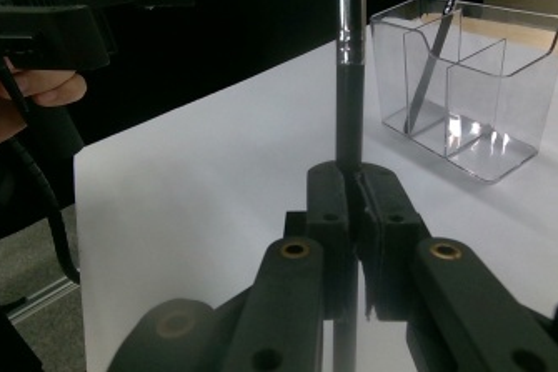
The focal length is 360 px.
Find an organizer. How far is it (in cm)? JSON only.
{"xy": [480, 97], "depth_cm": 22.8}
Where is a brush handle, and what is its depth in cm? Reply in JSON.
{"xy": [347, 97], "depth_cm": 8.4}
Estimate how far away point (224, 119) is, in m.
0.42
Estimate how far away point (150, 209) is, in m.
0.32
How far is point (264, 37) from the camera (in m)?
0.84
